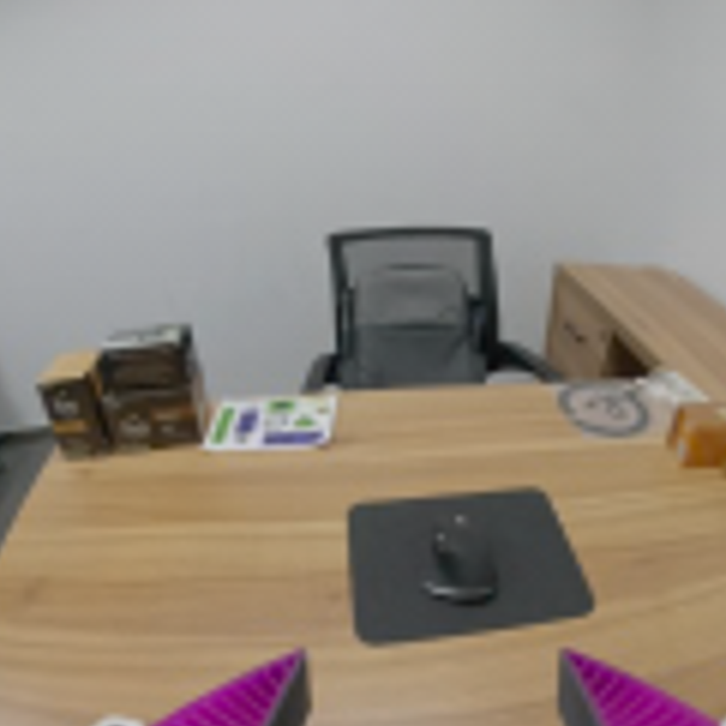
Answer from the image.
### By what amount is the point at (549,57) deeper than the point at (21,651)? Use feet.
3.7

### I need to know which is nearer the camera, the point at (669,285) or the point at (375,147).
point at (669,285)

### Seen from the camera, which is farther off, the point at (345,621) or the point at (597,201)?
point at (597,201)

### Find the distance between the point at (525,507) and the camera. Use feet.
2.0

